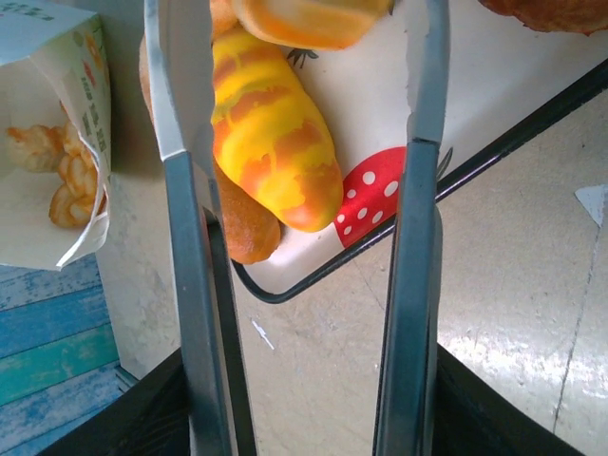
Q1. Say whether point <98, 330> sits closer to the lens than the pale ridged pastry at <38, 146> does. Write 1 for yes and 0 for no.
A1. 0

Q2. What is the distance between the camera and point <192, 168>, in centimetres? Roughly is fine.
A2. 8 cm

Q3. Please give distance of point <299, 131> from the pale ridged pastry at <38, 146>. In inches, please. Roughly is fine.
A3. 16 in

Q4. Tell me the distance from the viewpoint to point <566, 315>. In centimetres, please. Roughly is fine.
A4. 14 cm

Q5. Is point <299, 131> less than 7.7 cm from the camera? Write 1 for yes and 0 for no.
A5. 0

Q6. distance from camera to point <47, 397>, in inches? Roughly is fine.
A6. 27 in

